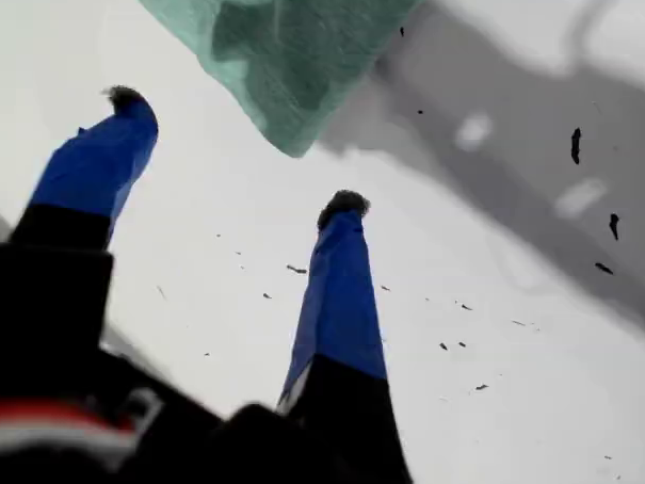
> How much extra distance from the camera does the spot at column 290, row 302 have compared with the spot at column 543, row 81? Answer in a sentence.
The spot at column 290, row 302 is 10.9 centimeters farther back.
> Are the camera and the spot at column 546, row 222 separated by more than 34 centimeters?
no
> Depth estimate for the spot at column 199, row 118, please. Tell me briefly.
21.5 centimeters or so.
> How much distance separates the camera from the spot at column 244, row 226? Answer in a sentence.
It's about 23.9 centimeters away.
